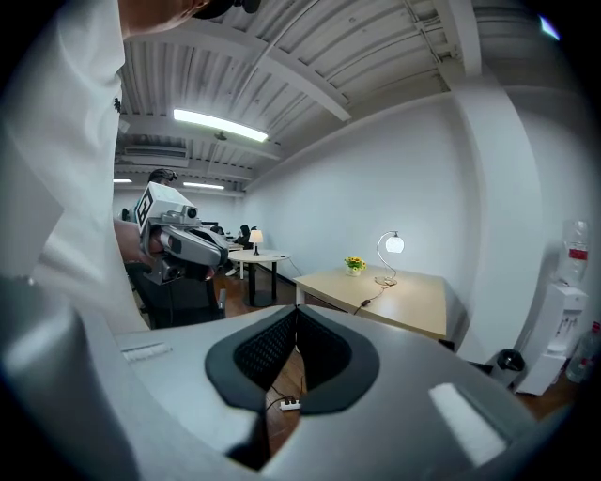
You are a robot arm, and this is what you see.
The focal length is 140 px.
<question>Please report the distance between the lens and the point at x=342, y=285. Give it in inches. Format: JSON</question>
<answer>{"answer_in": 37.5}</answer>
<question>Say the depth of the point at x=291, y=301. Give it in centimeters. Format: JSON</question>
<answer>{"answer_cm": 204.9}</answer>
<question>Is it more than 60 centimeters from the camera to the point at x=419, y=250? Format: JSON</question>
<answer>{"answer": true}</answer>
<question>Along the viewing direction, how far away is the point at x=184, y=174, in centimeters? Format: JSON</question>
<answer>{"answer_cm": 375.5}</answer>
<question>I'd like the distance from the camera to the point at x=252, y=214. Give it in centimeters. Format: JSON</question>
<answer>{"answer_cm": 422.6}</answer>
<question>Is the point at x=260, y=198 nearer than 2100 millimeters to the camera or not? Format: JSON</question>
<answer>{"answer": false}</answer>
